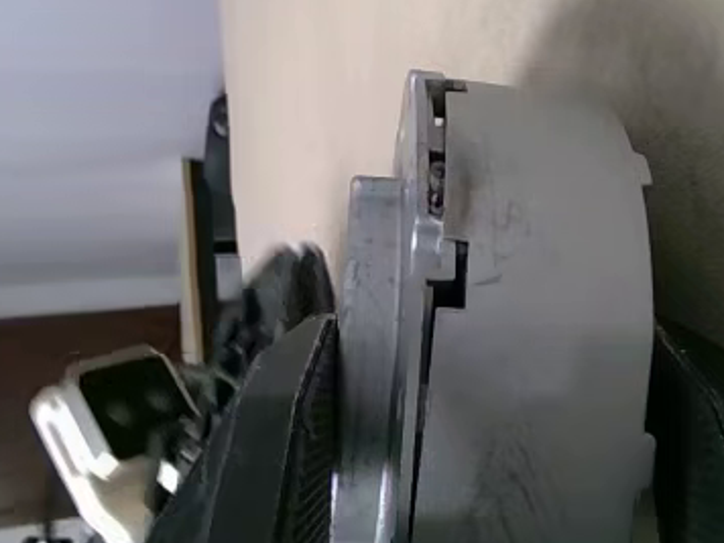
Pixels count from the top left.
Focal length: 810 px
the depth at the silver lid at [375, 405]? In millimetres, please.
88 millimetres
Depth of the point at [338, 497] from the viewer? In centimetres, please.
9.0 centimetres
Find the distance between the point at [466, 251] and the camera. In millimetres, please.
79 millimetres
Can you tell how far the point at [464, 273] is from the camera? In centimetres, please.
7.8 centimetres
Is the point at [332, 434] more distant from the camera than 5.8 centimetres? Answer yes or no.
yes
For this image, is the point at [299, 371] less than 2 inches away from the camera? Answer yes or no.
no
